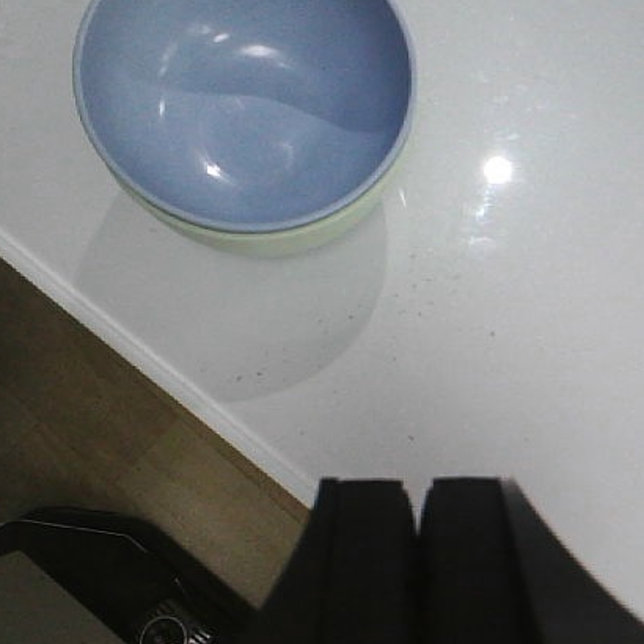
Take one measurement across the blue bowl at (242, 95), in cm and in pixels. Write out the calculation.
Actual span ≈ 13.1 cm
Edge pixels: (77, 102), (410, 102)
Apparent span = 410 - 77 = 333 px
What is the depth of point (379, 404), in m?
0.342
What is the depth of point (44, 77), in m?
0.396
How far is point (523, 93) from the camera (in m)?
0.402
